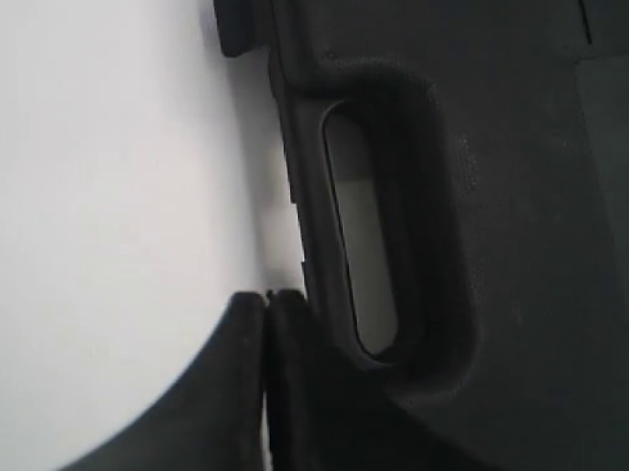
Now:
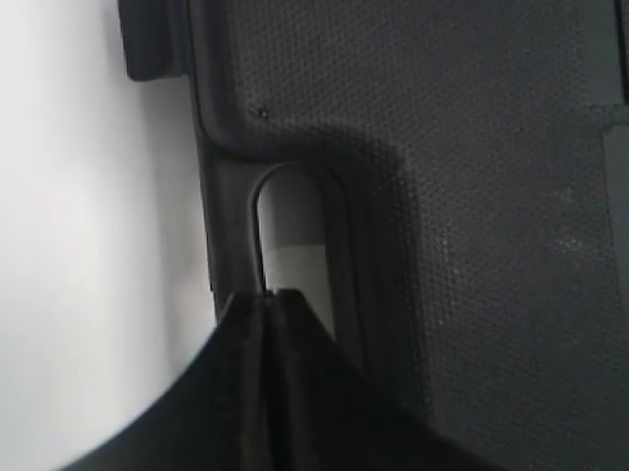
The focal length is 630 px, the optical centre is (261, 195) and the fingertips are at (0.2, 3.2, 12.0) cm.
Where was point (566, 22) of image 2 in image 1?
out of view
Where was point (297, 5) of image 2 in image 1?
out of view
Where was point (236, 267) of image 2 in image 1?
[313, 176]
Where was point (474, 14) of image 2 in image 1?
out of view
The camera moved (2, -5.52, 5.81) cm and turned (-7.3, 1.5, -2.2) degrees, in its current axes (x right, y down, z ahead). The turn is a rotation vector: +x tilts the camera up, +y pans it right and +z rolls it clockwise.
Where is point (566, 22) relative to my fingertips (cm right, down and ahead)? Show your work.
Match in image 1: out of view, so can't triangulate
Depth ≈ 16.4 cm
Right of the camera = (x - centre x) · depth / focal length = (566 - 261) · 16.4 / 630 = 7.9 cm
Down from the camera = (y - centre y) · depth / focal length = (22 - 195) · 16.4 / 630 = -4.5 cm
Offset = (right, down, depth) - fingertips = (7.9, -4.5, 16.4) - (0.2, 3.2, 12.0) = (7.7, -7.7, 4.4) cm
Is that point where the fingertips would close? no
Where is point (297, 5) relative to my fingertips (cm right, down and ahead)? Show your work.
Match in image 1: out of view, so can't triangulate
Depth ≈ 15.3 cm
Right of the camera = (x - centre x) · depth / focal length = (297 - 261) · 15.3 / 630 = 0.9 cm
Down from the camera = (y - centre y) · depth / focal length = (5 - 195) · 15.3 / 630 = -4.6 cm
Offset = (right, down, depth) - fingertips = (0.9, -4.6, 15.3) - (0.2, 3.2, 12.0) = (0.7, -7.8, 3.3) cm
Is that point where the fingertips would close? no
